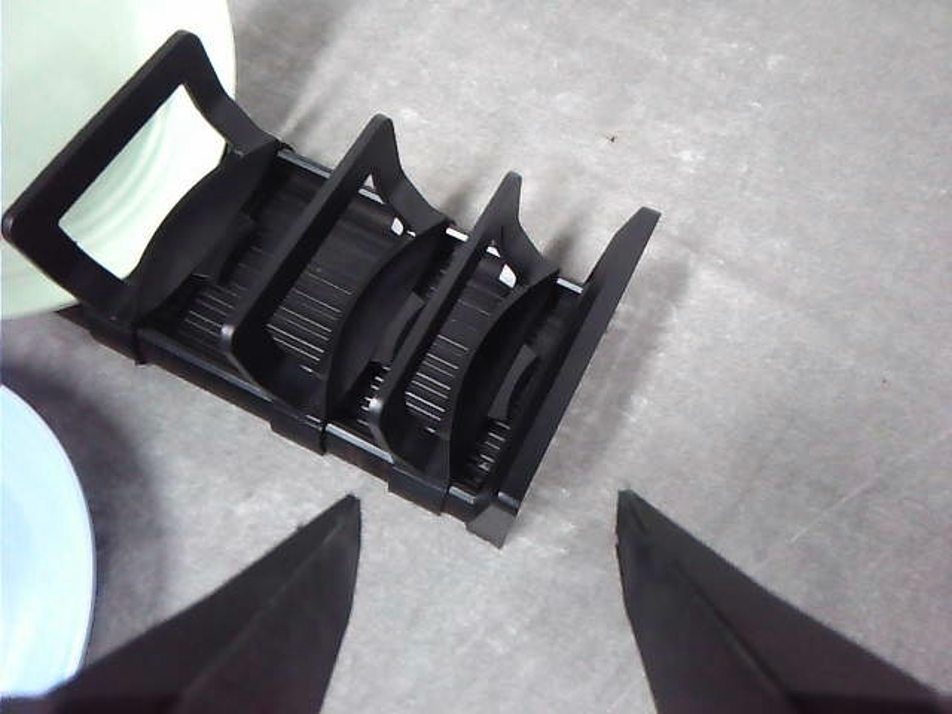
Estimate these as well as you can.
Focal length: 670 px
**Question:** What's the spacing between the jaw tips and the dish rack located at 357,335?
A: 155 mm
B: 272 mm
C: 50 mm
D: 88 mm
**Answer:** A

**Question:** Need the left-right offset of the green plate located at 48,87 wrt the fingertips.
A: 207 mm to the right
B: 207 mm to the left
**Answer:** B

**Question:** How far ahead, along the approach direction, is the green plate located at 48,87 from the gripper fingers?
A: 235 mm
B: 152 mm
**Answer:** A

